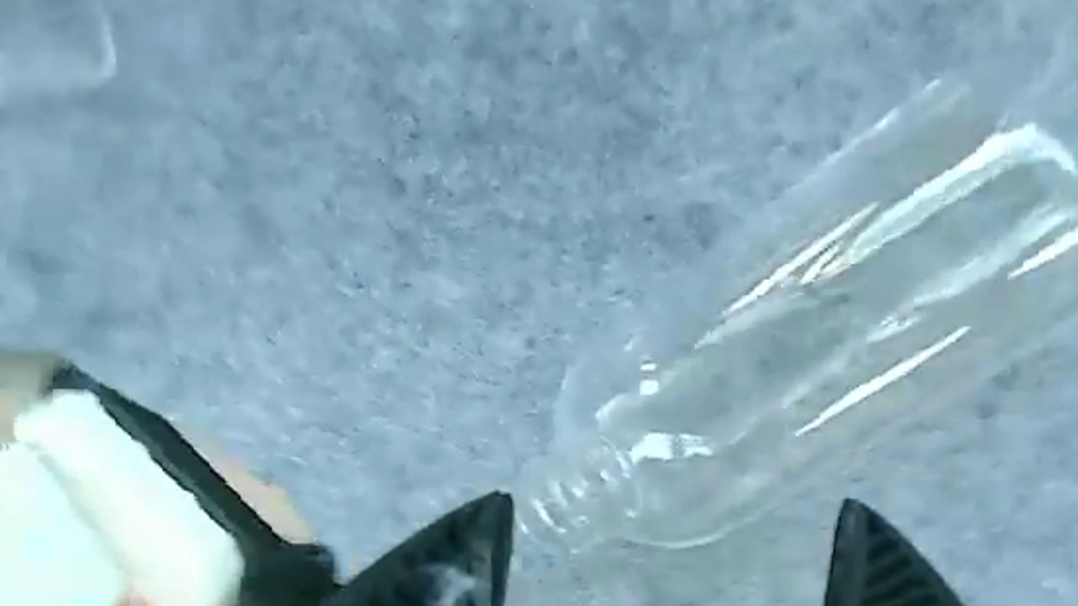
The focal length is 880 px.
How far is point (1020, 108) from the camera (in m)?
0.145
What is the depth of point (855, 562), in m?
0.109
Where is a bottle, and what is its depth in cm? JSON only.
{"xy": [942, 241], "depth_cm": 15.7}
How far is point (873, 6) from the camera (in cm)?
14.3
